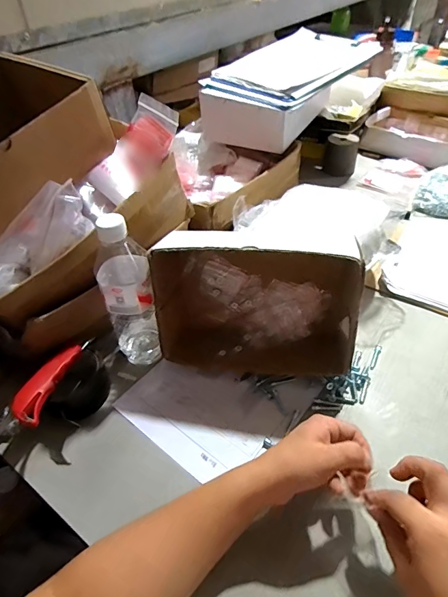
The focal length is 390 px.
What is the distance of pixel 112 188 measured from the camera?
21.28 inches

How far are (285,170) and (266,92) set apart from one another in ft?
0.503

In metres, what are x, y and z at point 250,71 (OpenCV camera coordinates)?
(0.058, -0.488, 0.827)

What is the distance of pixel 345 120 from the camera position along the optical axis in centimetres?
99.5

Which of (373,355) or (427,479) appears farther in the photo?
(373,355)

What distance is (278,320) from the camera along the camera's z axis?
0.563 metres

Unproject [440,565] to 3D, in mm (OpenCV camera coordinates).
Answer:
(160, 197, 284)

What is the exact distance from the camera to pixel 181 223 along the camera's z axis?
629 millimetres

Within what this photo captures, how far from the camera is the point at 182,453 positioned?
0.452 metres

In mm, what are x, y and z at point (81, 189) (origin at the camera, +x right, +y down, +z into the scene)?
(-198, -151, 535)

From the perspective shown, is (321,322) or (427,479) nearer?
(427,479)

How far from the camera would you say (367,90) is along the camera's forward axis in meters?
1.039

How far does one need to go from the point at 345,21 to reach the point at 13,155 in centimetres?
240.5

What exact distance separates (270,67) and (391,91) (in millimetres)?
506

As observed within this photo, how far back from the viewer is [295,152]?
0.812 metres

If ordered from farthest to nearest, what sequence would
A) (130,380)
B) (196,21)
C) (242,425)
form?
(196,21)
(130,380)
(242,425)

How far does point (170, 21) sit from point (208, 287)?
64.8 centimetres

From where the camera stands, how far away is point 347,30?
2215mm

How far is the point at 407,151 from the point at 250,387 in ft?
2.693

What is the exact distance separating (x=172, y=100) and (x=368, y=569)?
1156 mm

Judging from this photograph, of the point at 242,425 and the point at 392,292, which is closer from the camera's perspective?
the point at 242,425

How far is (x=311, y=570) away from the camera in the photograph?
375 millimetres

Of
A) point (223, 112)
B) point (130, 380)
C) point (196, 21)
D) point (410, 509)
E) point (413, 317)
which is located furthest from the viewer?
point (196, 21)
